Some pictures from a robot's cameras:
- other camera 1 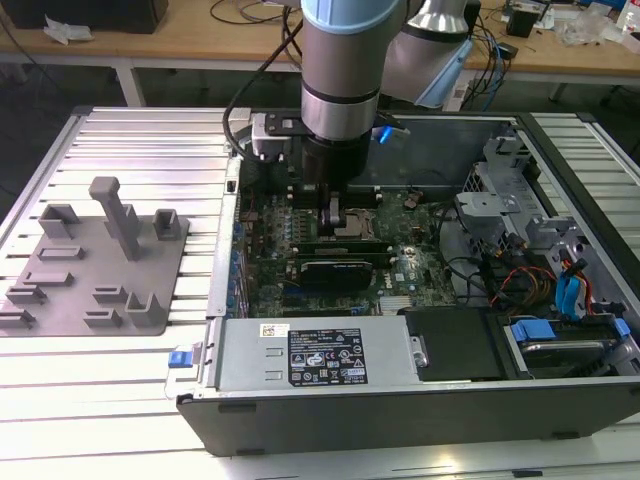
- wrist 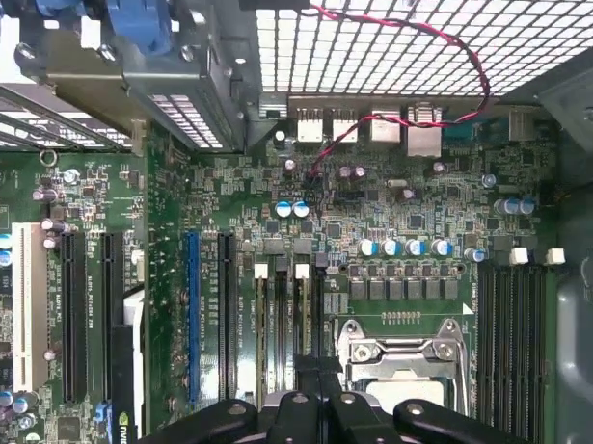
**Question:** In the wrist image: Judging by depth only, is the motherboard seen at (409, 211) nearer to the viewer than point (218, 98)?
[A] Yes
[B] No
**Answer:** B

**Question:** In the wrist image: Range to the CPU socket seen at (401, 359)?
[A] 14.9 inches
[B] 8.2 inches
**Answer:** B

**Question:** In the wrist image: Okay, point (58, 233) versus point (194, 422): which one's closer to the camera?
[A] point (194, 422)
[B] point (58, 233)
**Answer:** A

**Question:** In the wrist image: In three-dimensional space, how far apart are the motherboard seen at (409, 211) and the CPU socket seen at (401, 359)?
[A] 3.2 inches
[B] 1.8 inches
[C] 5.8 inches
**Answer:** A

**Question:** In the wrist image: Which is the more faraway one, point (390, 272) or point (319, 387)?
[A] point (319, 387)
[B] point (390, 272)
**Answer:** B

